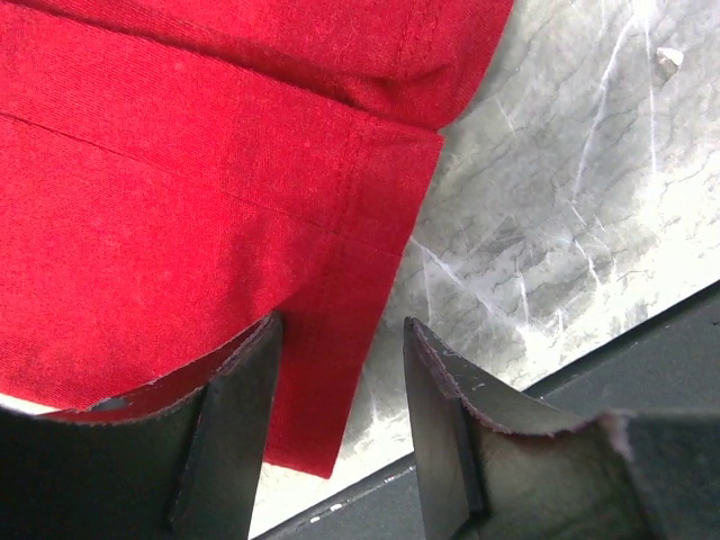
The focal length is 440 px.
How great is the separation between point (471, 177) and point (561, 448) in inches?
4.22

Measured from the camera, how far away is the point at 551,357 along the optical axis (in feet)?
0.52

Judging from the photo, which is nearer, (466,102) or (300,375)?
(466,102)

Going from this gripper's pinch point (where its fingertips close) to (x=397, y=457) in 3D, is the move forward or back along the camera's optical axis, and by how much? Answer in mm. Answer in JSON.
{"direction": "forward", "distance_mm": 24}

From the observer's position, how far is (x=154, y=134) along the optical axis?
132 millimetres

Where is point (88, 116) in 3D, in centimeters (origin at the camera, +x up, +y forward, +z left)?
(4.7, 13.2, 8.2)

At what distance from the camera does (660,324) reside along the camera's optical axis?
152 millimetres

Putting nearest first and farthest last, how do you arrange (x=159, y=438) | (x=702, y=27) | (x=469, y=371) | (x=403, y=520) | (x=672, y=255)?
1. (x=159, y=438)
2. (x=469, y=371)
3. (x=702, y=27)
4. (x=672, y=255)
5. (x=403, y=520)

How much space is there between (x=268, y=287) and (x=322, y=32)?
7.8 centimetres

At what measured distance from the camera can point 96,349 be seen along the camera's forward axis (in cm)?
15.5

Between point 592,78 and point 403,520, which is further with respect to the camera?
point 403,520

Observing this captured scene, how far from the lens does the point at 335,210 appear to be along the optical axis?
0.14 metres

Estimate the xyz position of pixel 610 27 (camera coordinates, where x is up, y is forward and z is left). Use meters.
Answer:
(0.069, 0.122, -0.070)

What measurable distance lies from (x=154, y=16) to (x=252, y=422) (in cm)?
11.4

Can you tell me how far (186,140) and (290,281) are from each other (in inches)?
2.12

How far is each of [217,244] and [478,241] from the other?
8.5 cm

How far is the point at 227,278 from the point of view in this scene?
0.479 feet

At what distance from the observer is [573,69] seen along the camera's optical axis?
0.12 meters

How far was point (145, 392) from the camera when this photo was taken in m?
0.08

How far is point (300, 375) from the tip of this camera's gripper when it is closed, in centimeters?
2.5

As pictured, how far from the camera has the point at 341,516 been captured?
0.599ft

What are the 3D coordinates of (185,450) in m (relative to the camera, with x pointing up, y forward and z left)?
(-0.029, 0.071, 0.028)

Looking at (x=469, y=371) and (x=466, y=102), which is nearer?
(x=469, y=371)

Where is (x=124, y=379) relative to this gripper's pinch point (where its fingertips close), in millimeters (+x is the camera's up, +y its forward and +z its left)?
(-21, 9, 79)

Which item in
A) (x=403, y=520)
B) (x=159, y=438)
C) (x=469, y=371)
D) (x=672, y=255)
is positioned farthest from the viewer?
(x=403, y=520)

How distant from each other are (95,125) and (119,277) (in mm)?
49

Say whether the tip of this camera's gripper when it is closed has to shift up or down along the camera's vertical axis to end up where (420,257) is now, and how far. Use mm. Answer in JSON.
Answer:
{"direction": "up", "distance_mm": 23}
